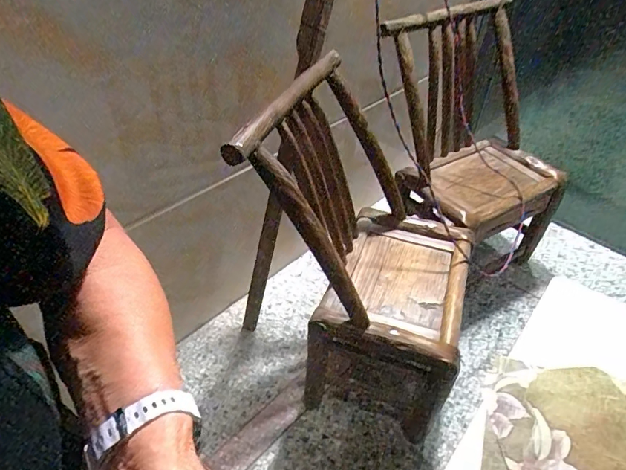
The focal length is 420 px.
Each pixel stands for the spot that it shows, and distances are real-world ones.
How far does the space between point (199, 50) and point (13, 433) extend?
76.5cm

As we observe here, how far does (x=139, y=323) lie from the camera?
11.23 inches

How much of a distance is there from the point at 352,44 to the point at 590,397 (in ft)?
2.782

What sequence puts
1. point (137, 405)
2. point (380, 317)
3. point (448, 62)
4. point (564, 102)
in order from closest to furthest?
point (137, 405) < point (380, 317) < point (448, 62) < point (564, 102)

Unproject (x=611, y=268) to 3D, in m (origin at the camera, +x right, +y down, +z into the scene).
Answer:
(0.865, 0.098, 1.217)

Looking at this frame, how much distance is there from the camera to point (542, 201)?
100.8 centimetres

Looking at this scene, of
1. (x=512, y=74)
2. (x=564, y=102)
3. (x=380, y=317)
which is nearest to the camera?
(x=380, y=317)

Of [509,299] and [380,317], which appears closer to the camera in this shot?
[380,317]

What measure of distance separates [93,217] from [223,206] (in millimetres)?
677

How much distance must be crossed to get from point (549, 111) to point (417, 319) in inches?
46.07

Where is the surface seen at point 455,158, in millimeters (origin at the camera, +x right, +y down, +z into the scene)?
(370, -199, 1091)

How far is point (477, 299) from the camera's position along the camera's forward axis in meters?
1.152

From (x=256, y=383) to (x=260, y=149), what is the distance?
24.37 inches

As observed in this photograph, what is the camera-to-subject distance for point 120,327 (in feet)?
0.911

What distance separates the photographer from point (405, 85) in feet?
3.235

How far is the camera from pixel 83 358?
27.2 centimetres

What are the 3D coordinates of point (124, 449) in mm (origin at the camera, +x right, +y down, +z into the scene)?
(-103, 117, 229)

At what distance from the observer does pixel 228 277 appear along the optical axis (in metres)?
1.061

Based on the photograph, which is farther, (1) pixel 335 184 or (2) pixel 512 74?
(2) pixel 512 74

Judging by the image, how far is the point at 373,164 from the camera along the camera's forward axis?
90.5 centimetres

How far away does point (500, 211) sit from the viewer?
96.6 centimetres

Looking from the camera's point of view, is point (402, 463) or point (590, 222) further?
point (590, 222)

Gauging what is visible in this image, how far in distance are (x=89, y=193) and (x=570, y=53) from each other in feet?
4.218
